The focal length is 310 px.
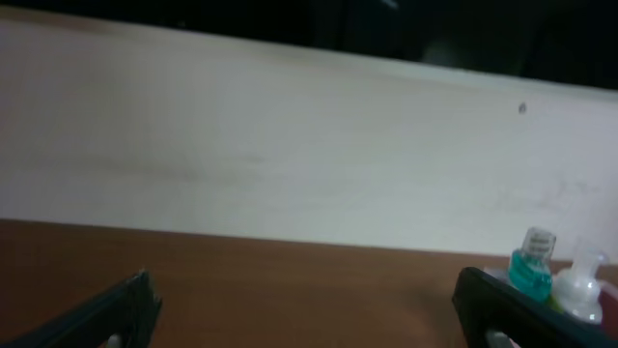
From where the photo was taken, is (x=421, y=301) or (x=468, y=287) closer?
(x=468, y=287)

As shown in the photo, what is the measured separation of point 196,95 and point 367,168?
35.6cm

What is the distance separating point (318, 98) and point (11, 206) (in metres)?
0.63

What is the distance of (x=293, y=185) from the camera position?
0.64 metres

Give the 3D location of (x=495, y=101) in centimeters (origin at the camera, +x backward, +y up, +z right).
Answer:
(-61.9, 14.7, 36.9)

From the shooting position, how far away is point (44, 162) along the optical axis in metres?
0.58

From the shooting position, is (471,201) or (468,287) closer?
(468,287)

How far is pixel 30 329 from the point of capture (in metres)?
0.37

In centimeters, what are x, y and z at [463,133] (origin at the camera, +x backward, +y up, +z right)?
(-63.3, 8.3, 31.2)

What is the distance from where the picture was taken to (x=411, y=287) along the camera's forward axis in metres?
0.55

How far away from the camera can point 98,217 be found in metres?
0.62

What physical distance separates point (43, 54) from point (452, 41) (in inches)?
28.85

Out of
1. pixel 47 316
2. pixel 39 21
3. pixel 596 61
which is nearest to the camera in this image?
pixel 47 316

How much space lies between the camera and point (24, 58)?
1.718 feet

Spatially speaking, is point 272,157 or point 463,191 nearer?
point 272,157

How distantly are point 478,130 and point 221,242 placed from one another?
56.4 centimetres

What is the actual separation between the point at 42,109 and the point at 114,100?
0.13m

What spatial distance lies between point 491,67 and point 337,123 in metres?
0.33

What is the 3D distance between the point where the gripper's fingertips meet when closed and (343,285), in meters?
0.47

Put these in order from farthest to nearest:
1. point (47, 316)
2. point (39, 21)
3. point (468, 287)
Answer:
point (39, 21), point (47, 316), point (468, 287)

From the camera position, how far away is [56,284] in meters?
0.45

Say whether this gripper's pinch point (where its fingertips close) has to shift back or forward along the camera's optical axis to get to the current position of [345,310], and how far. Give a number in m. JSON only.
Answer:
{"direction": "forward", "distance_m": 0.377}

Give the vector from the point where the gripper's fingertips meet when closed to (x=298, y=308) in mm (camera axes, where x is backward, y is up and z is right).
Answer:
(-369, -165, -16)

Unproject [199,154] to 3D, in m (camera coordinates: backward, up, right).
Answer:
(-0.602, 0.040, -0.213)

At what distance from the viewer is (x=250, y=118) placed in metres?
0.59

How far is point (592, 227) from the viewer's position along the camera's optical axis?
0.72m

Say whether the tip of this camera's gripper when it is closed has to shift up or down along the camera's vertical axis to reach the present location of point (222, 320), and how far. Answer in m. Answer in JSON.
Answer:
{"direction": "down", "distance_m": 0.164}
